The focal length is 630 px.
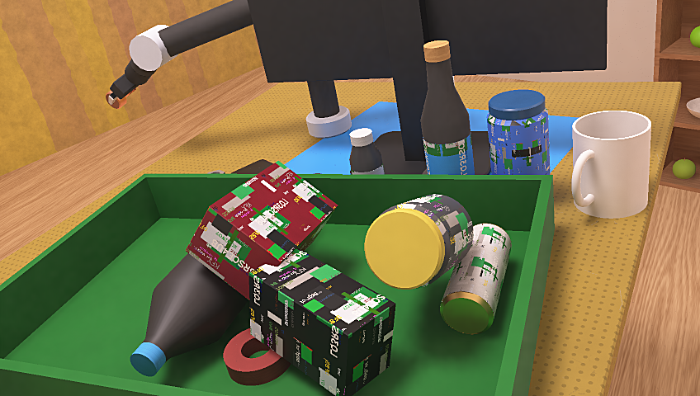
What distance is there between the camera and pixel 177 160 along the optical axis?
1203mm

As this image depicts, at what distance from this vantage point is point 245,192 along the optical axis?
675 mm

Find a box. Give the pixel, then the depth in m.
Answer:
(259, 225), 0.644 m

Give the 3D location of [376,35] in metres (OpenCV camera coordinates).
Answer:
(0.039, -0.242, 0.942)

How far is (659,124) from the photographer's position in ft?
3.196

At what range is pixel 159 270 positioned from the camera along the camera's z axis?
0.855 m

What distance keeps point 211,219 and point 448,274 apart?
0.915 ft

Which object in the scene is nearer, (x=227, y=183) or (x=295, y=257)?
(x=295, y=257)

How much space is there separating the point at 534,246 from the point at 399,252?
0.484 feet

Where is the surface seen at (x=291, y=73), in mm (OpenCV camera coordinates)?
(-95, -204, 1034)

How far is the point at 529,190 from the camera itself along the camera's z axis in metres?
0.750

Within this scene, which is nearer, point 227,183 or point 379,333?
point 379,333

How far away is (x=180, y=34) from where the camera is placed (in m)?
1.081

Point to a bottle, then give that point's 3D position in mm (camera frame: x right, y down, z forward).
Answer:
(445, 117), at (115, -97, 763)

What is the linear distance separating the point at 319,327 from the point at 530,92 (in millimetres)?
422

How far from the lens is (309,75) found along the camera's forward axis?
1.023 meters

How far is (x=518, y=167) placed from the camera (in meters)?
0.789

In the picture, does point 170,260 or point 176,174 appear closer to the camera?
point 170,260

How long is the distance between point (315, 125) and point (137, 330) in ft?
1.764

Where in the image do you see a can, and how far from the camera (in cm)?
(477,281), 62.5 cm
